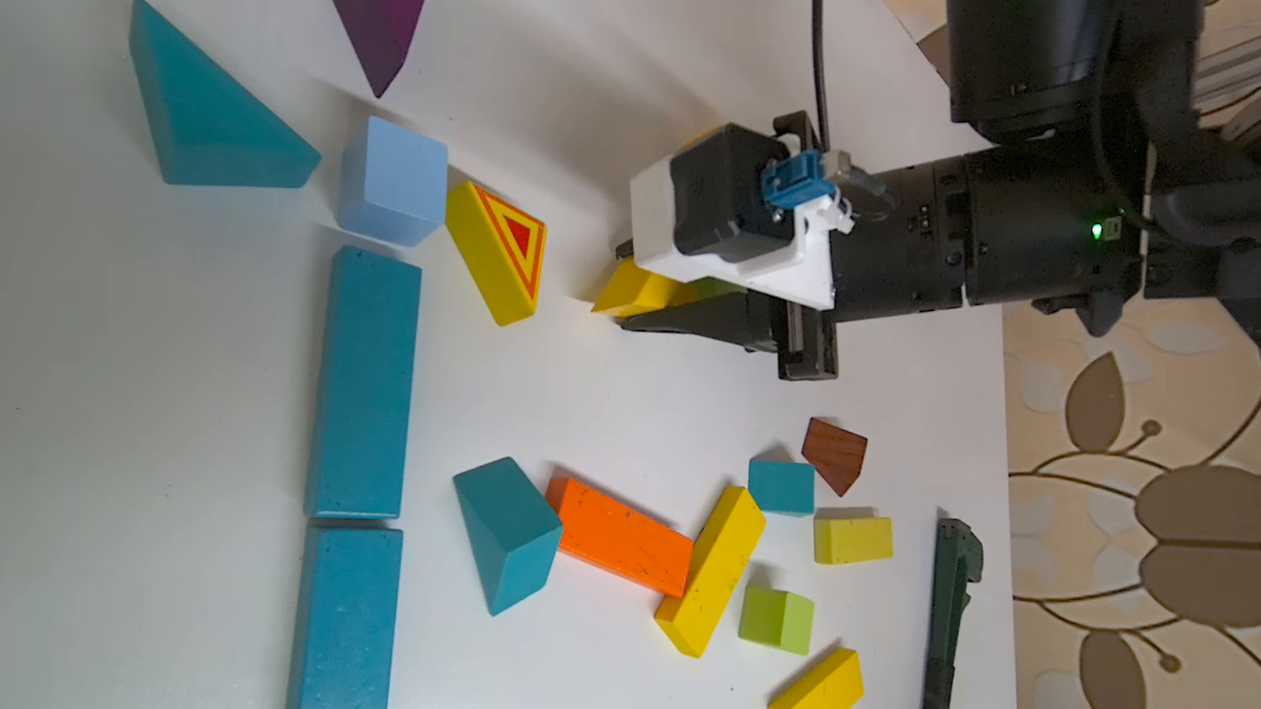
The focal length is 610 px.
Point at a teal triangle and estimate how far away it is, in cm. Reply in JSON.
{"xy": [203, 116], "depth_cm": 17.8}
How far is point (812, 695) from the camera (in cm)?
38.3
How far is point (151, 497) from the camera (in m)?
0.184
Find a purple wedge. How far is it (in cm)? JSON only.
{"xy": [383, 3], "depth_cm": 21.8}
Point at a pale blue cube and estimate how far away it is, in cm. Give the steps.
Pixel: (391, 175)
Edges: (340, 175), (446, 188)
Apparent span = √((446 - 340)² + (188 - 175)²) = 107 px
Real span ≈ 3.7 cm
Distance from the camera = focal length × real span / apparent span = 610 × 3.7 / 107 = 21.1 cm
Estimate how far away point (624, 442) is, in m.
0.313
